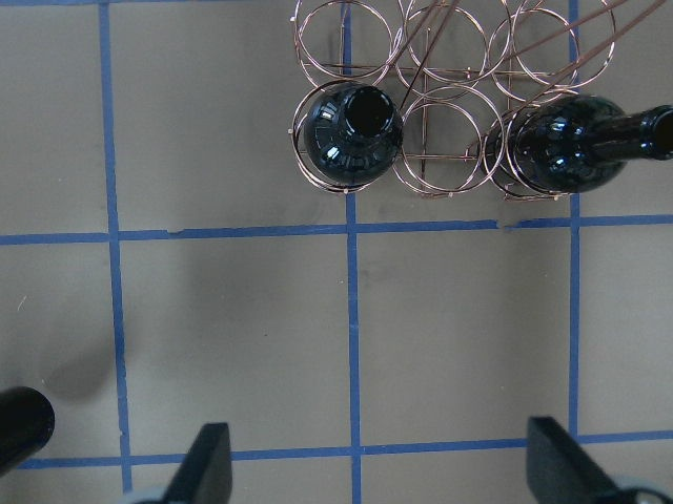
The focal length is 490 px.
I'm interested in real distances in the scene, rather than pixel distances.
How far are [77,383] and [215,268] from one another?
0.622ft

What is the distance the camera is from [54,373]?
507mm

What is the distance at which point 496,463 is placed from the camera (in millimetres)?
533

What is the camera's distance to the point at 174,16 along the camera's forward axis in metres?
0.487

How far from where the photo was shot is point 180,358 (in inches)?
20.12

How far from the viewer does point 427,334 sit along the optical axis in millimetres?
520

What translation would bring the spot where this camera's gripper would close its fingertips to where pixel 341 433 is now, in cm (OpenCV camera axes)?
(-1.2, 13.9, 36.4)

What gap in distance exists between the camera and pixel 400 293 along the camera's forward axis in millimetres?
516

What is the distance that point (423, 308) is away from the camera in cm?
51.8

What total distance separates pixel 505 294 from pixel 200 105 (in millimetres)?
375

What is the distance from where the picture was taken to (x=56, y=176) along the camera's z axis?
49.3cm

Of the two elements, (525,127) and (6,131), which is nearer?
(525,127)

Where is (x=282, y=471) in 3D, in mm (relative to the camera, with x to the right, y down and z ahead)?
(-65, 241, 524)

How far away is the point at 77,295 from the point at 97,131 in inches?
6.68

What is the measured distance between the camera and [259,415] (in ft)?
1.701

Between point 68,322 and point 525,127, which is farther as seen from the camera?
point 68,322

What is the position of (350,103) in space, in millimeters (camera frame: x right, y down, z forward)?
(4, -74, 248)

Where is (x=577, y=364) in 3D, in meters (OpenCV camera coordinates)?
(0.256, 0.127, 0.529)

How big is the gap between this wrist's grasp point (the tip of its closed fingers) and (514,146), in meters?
0.305

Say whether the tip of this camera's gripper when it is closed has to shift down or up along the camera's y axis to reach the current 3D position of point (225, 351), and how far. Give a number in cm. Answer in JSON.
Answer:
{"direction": "down", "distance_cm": 4.8}

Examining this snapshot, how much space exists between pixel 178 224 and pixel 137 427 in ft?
0.726

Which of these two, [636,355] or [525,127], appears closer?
[525,127]

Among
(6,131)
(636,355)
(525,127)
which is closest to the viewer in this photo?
(525,127)

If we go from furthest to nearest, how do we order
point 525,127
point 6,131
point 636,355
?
1. point 636,355
2. point 6,131
3. point 525,127

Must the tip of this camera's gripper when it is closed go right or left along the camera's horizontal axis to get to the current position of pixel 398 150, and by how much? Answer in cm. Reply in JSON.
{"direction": "right", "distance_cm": 2.9}

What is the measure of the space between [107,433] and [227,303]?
0.617 ft

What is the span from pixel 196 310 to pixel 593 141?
39.4 centimetres
